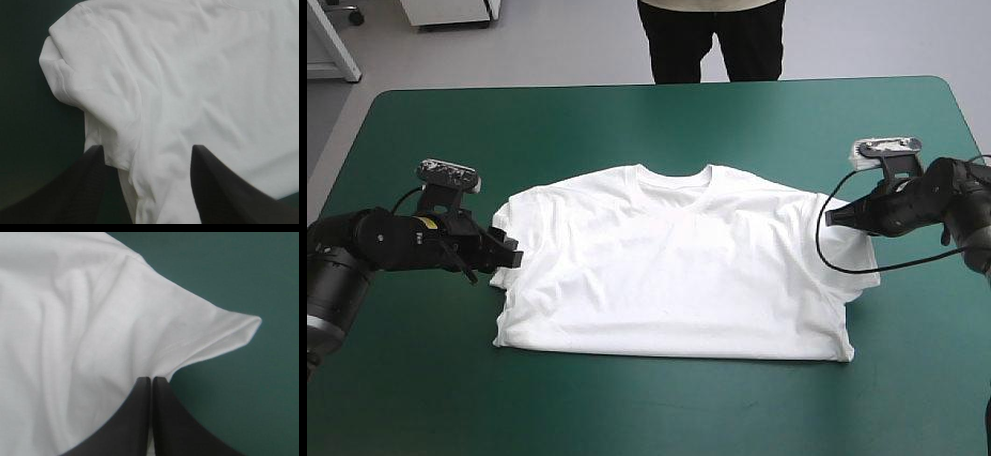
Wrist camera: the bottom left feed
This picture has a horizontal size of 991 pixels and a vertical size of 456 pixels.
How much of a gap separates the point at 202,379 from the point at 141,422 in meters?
0.146

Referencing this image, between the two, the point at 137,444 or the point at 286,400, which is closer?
the point at 137,444

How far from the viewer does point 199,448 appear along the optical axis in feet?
0.204

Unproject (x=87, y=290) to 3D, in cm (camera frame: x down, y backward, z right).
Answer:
(-3.9, -21.4, -5.6)

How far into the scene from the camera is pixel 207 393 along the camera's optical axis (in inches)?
8.35

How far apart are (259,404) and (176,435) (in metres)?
0.169

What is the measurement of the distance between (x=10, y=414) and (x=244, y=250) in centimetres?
26.2

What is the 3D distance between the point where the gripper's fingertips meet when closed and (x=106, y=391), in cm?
8.3

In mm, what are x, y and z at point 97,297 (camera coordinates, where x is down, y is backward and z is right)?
(-32, -212, -47)

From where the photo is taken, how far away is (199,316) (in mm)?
207

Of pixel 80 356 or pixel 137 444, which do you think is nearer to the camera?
pixel 137 444

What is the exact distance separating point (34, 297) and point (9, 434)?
4.88 inches

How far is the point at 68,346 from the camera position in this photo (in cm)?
20.9

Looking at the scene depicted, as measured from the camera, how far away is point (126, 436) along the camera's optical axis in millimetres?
69

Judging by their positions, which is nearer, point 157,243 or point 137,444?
point 137,444

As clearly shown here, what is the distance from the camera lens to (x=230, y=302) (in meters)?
0.219

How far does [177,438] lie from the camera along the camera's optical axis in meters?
0.068

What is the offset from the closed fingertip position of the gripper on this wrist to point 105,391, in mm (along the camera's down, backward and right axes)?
(17, -72, -38)

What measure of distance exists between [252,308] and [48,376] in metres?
0.196

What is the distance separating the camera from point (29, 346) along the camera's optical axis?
212mm

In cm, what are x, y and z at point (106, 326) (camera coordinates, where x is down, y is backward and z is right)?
(-0.6, -20.3, -3.7)

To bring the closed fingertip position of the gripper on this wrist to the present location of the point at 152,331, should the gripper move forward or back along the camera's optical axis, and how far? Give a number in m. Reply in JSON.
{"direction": "forward", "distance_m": 0.077}

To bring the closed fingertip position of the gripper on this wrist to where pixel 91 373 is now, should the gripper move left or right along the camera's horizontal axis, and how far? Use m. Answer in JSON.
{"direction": "left", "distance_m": 0.050}

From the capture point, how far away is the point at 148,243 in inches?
9.05
